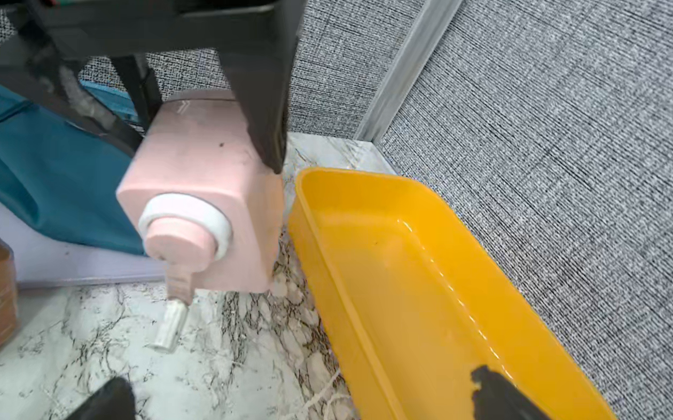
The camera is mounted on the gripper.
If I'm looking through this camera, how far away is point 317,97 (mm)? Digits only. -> 687
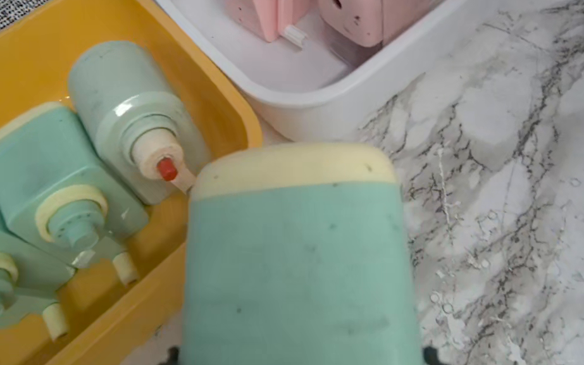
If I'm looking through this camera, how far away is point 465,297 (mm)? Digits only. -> 234
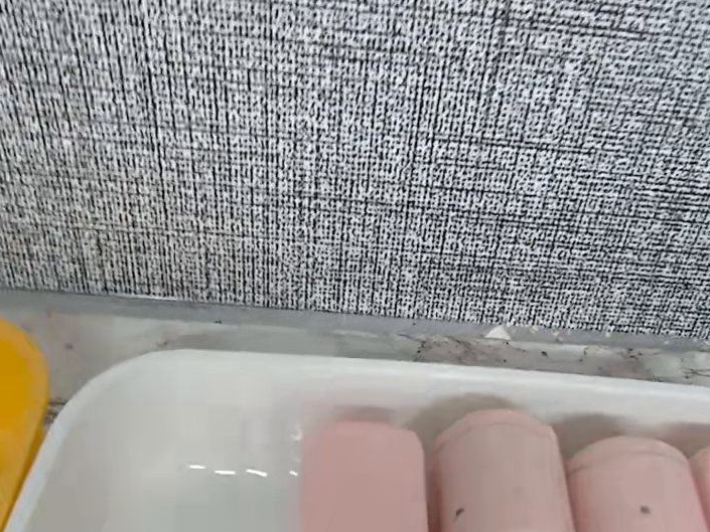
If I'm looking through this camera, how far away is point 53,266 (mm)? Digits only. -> 467
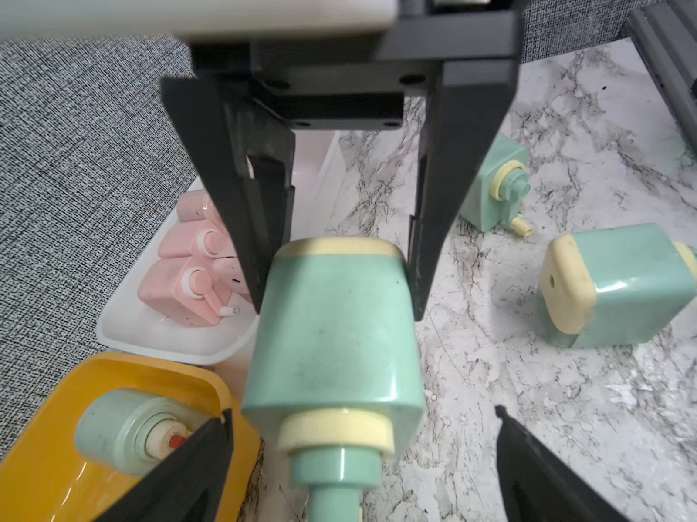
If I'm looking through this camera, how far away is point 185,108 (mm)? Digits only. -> 87
